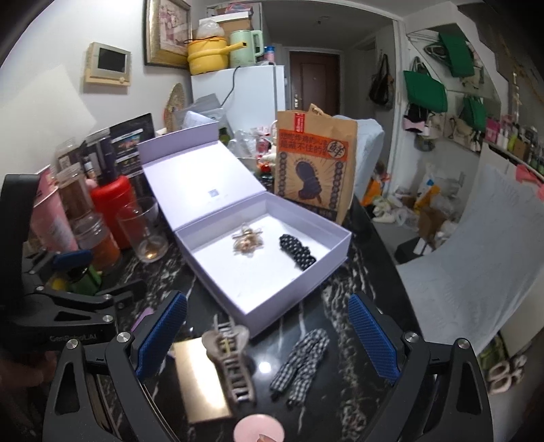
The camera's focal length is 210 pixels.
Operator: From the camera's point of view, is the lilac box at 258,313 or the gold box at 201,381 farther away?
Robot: lilac box
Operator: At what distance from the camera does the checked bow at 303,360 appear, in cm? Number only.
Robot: 20.7
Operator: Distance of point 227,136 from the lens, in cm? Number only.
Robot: 70.0
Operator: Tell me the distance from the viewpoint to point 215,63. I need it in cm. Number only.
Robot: 81.0
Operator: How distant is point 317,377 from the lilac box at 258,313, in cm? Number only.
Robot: 10.8
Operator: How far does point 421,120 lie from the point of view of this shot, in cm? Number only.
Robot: 127.7
